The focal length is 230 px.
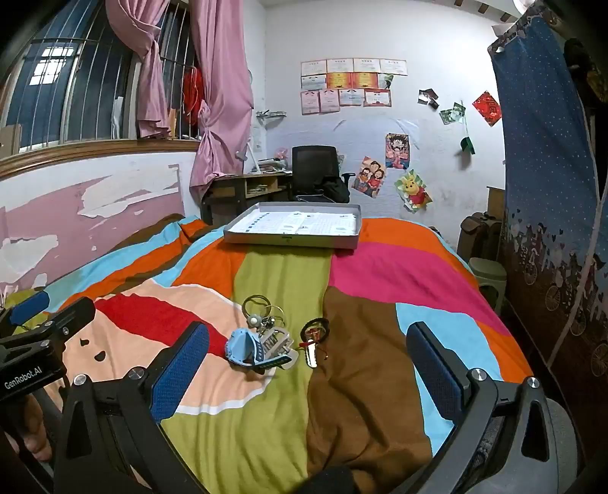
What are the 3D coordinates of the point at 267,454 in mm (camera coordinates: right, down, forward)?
(-41, 211, 181)

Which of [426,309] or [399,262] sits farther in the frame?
[399,262]

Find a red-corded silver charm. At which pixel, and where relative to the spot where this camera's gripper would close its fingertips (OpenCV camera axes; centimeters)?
(313, 338), offset (1.1, 9.6, 23.7)

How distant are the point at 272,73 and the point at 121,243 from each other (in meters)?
2.422

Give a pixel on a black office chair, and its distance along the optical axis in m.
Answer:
[315, 171], 2.098 m

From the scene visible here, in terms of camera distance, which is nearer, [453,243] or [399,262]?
[399,262]

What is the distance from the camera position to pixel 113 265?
29.54 inches

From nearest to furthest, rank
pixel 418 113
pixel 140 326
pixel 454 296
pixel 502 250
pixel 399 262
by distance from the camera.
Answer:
pixel 140 326 < pixel 454 296 < pixel 399 262 < pixel 502 250 < pixel 418 113

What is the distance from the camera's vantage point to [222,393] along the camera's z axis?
0.824ft

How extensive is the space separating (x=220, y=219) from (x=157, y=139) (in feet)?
2.373

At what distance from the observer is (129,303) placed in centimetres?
41.3

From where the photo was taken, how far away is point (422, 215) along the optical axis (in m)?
2.173

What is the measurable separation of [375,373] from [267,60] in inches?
121.11

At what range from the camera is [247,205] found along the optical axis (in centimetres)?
148.3

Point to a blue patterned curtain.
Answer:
(550, 189)

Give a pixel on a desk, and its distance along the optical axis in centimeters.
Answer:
[247, 186], 147.7 centimeters

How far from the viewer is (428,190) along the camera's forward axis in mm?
2073

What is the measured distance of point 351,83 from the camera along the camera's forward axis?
6.254 ft

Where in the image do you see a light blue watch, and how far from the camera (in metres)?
(243, 349), 0.324 metres

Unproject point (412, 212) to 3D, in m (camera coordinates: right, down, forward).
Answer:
(1.096, -0.453, 2.197)

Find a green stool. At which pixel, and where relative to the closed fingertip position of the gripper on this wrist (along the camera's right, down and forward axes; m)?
[488, 274], offset (0.902, 0.049, 0.767)

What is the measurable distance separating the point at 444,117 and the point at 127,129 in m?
2.636

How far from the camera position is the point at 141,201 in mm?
1016
